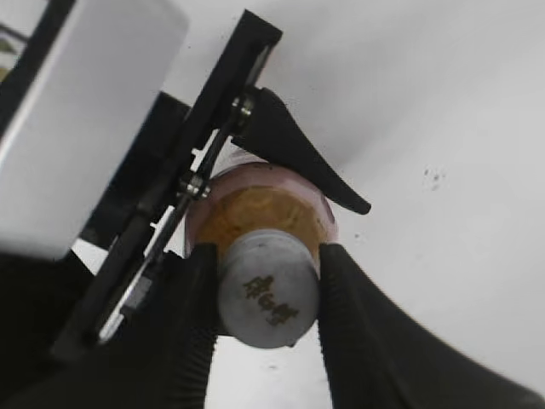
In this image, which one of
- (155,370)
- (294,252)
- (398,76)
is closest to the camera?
(155,370)

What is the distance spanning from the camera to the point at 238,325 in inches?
4.47

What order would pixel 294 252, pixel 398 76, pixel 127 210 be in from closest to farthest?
pixel 294 252 → pixel 127 210 → pixel 398 76

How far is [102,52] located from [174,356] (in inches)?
2.34

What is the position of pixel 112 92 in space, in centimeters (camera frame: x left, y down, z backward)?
(3.3, -2.0, -8.7)

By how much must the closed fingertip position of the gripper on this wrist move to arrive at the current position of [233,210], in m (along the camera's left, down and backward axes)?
(0.014, -0.017, -0.033)

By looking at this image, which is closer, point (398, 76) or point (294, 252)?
point (294, 252)

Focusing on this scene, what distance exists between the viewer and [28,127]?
0.261 ft

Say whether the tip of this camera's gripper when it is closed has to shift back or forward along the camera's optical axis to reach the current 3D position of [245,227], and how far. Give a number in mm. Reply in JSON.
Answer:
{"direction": "forward", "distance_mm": 30}

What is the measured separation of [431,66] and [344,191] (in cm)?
18.6

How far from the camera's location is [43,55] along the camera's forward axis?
8.0 centimetres

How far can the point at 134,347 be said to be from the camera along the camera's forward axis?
72 millimetres

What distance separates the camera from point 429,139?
13.02 inches

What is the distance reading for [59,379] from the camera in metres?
0.061

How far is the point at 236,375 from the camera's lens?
0.347 m

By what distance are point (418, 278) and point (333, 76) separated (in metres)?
0.178

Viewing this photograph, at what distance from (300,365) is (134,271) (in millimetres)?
228

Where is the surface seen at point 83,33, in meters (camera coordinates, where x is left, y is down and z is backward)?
(0.037, -0.030, -0.082)

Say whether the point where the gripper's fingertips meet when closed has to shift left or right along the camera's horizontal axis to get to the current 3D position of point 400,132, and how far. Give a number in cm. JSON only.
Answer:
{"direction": "right", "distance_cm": 10.0}

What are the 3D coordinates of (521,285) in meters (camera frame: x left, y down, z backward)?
(-0.208, 0.081, -0.355)

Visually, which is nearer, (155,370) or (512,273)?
(155,370)

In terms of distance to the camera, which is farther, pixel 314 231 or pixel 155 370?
pixel 314 231

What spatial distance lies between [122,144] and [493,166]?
0.323 m

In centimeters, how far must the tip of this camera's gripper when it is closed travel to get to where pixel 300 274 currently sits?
1.1

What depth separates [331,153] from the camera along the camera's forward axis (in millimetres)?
327

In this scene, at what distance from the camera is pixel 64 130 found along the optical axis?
0.083 meters

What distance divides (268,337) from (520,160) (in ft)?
1.005
